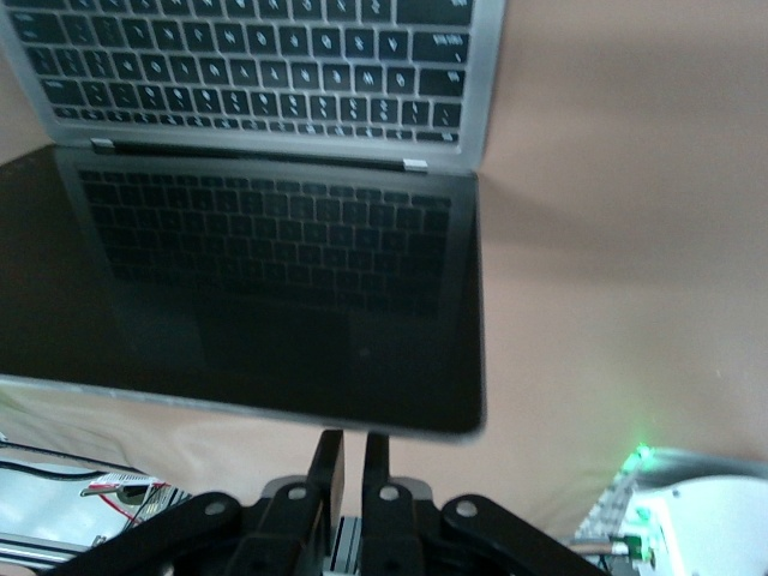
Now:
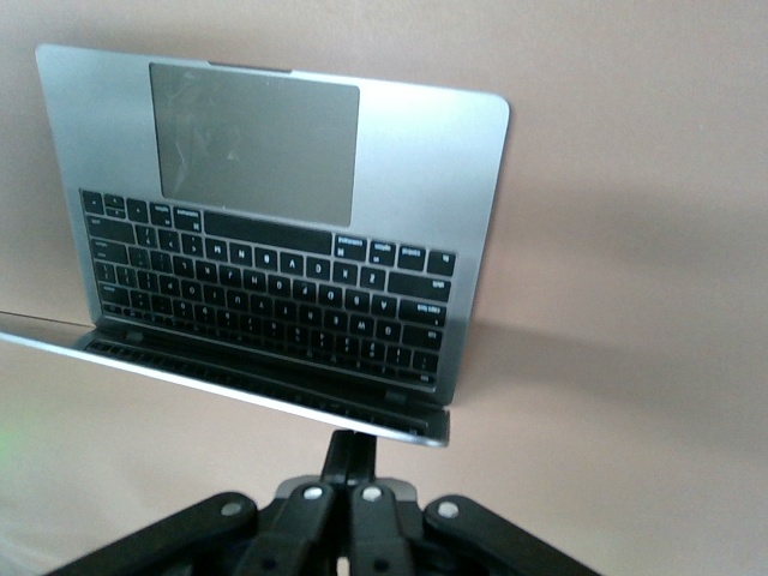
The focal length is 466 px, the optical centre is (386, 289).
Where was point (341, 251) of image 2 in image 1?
out of view
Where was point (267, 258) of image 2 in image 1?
[240, 1]
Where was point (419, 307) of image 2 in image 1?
[436, 40]
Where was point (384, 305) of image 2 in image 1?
[394, 45]
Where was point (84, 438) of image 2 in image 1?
hidden
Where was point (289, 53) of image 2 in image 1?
out of view
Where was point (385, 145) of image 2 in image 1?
out of view
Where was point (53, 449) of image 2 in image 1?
hidden
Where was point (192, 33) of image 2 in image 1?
out of view
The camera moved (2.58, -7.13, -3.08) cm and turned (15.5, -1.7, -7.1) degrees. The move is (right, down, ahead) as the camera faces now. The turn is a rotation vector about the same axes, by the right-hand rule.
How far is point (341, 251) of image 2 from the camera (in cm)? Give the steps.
Match in image 1: out of view, so can't triangulate
Estimated depth ≈ 30.4 cm
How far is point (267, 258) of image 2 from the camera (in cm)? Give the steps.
Match in image 1: (240, 1)
Lens distortion: small
With the camera's turn undone = (240, 1) rotated by (-15.5, 1.7, 7.1) degrees = (296, 142)
Shift in y = 142 − 258 = -116 px
Pixels from centre = 142 − 289 = -147 px
Depth = (focal length × move down − pixels from centre × move ahead) / shift = (466 × (-7.13) − (-147) × (-3.08)) / (-116) = (-3322.58 − 452.76) / (-116) = -3775.34 / (-116) = 32.5 cm
